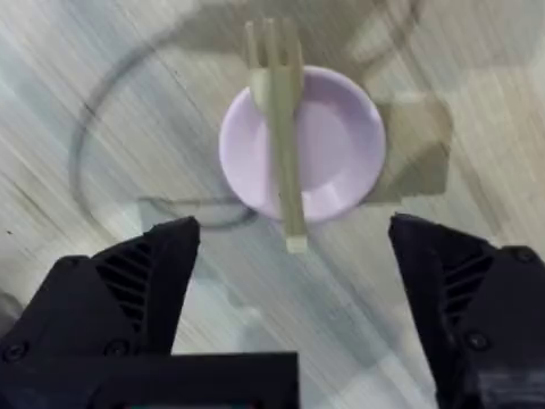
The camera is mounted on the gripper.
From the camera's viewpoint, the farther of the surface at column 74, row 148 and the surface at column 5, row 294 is the surface at column 5, row 294.
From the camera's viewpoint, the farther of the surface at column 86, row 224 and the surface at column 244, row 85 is the surface at column 86, row 224.
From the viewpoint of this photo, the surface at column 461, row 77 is 19.0 centimeters away.
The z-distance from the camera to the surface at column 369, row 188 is 20.4 centimeters.
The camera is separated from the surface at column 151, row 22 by 18.4 centimeters.
